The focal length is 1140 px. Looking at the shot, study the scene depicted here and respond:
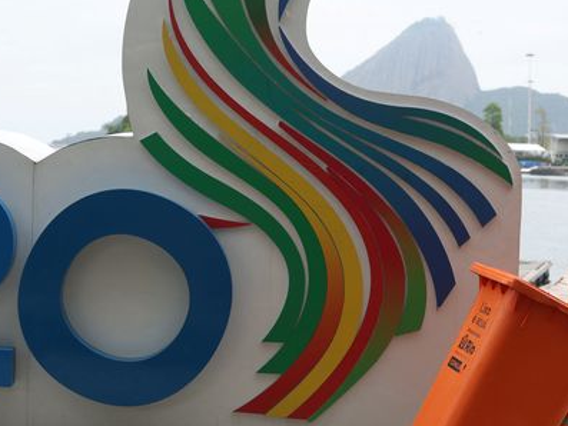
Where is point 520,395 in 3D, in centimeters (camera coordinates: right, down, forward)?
(104, 80, 509)

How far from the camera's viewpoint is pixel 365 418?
6263mm

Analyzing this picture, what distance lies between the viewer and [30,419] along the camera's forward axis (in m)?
6.29

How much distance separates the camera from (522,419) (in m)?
5.11

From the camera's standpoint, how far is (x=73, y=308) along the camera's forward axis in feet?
20.7

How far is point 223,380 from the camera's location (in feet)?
20.5

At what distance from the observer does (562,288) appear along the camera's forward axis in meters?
24.1

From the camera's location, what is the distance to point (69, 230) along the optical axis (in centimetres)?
617

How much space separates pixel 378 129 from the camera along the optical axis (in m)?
6.18

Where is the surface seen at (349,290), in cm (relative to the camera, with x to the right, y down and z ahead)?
(35, 42, 619)

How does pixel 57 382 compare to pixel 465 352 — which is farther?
pixel 57 382

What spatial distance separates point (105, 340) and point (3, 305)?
59 centimetres

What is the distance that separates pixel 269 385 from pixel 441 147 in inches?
62.6

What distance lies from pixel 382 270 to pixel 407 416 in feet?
2.64

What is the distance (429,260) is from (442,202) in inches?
12.7

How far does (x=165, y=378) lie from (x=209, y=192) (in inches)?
40.8

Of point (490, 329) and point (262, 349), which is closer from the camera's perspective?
point (490, 329)

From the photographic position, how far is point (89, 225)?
617 centimetres

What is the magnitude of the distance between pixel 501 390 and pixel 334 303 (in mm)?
1339

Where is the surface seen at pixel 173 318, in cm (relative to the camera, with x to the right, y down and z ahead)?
(-61, 58, 628)
